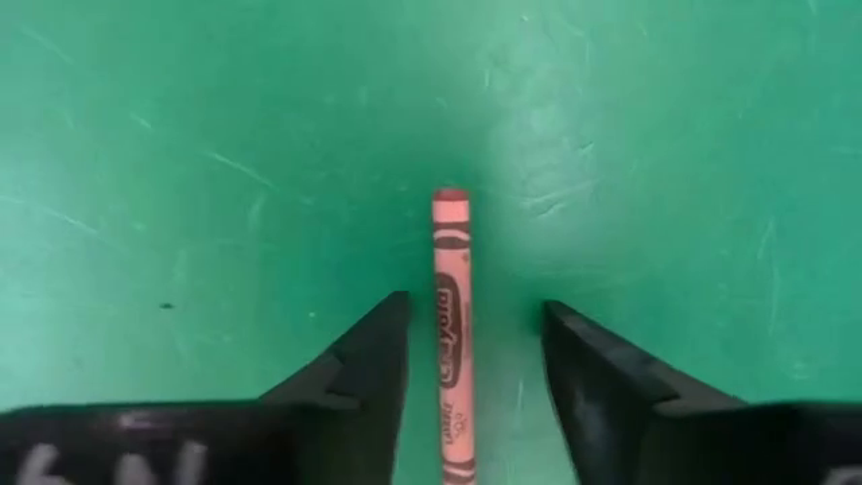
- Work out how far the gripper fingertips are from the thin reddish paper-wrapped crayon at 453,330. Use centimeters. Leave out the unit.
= 1.0
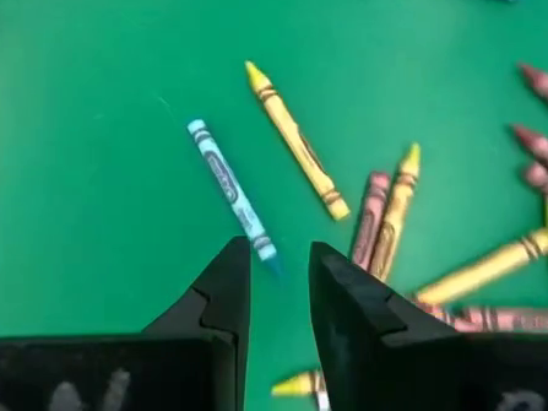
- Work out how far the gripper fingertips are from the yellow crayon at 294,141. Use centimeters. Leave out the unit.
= 10.4
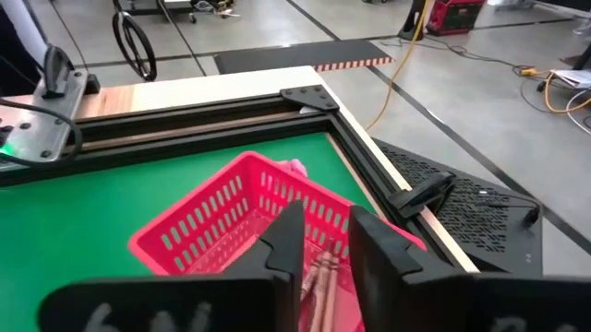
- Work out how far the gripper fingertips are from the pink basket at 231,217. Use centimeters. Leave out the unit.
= 14.2
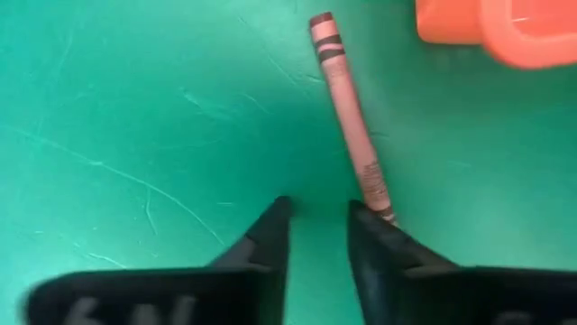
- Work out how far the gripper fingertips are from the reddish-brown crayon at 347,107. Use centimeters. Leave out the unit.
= 4.0
